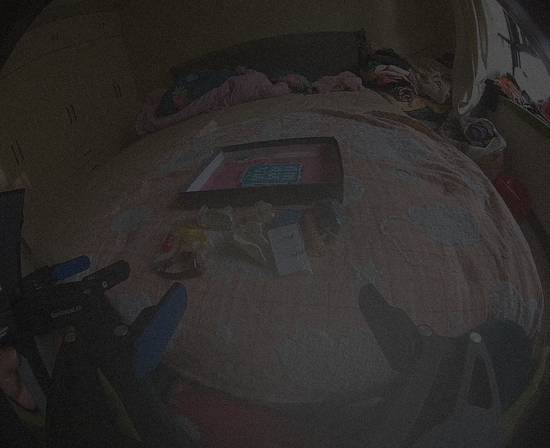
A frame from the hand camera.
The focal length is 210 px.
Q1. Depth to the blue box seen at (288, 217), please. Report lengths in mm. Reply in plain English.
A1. Maybe 300 millimetres.

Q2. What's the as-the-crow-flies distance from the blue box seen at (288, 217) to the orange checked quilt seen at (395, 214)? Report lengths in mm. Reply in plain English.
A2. Roughly 166 millimetres in a straight line.

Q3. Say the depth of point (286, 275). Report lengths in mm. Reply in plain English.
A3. Depth: 256 millimetres.

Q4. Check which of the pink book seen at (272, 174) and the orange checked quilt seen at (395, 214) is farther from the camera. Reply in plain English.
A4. It would be the pink book.

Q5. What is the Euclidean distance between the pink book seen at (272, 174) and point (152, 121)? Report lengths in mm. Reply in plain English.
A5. Estimated: 1580 millimetres.

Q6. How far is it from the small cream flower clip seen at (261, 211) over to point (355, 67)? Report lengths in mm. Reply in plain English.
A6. It comes to 2078 millimetres.

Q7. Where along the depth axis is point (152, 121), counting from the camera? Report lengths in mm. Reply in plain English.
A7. I'd say 1385 millimetres.

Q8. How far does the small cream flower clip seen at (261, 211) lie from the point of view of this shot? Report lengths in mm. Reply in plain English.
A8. Estimated at 315 millimetres.

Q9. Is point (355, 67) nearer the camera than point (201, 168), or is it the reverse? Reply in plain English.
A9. Looks like point (201, 168).

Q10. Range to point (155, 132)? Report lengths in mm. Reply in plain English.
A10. 1393 millimetres or so.

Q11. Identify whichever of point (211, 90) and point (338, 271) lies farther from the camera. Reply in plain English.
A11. Point (211, 90) is deeper.

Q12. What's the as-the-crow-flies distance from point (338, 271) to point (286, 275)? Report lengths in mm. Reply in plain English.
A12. The distance is about 64 millimetres.

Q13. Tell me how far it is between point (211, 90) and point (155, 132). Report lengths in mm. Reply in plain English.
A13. Looks like 557 millimetres.

